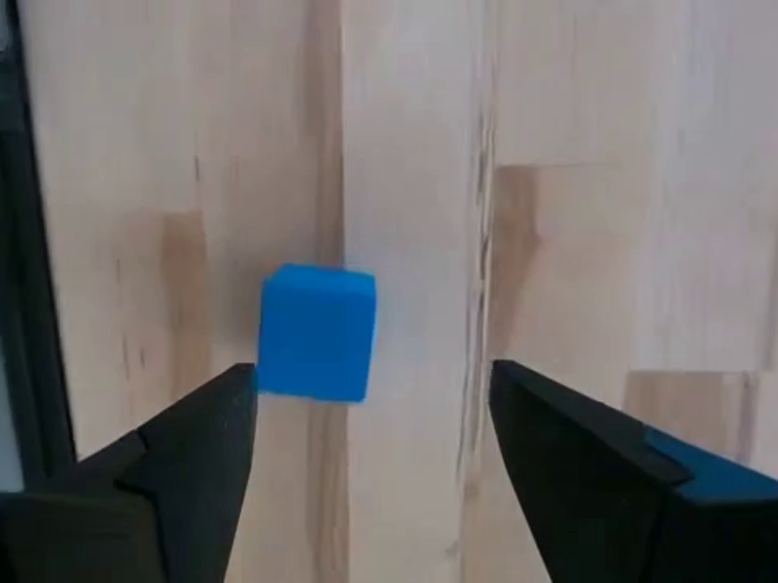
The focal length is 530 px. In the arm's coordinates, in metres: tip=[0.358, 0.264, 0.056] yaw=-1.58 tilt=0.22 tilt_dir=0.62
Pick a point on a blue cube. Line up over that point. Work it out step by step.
Blue cube: at (315, 334)
Where the gripper would land: (387, 318)
Gap right in the image ≈ -0.018 m
Gap up in the image ≈ 0.002 m
Image right, in the arm's axes = (cos(yaw), sin(yaw)) = (cos(-1.58), sin(-1.58)) = (-0.009, -1.000)
Image up, in the arm's axes = (-sin(yaw), cos(yaw)) = (1.000, -0.009)
Move = gap right × image right + gap up × image up = -0.018 × (-0.009, -1.000) + 0.002 × (1.000, -0.009) = (0.002, 0.018) m
New position = tip + move = (0.358, 0.264) + (0.002, 0.018) = (0.360, 0.282) m
Length of the move = √(0.002² + 0.018²) = 0.018 m
Lined up to begin with (within 0.02 m)? 0.018 < 0.02, so yes
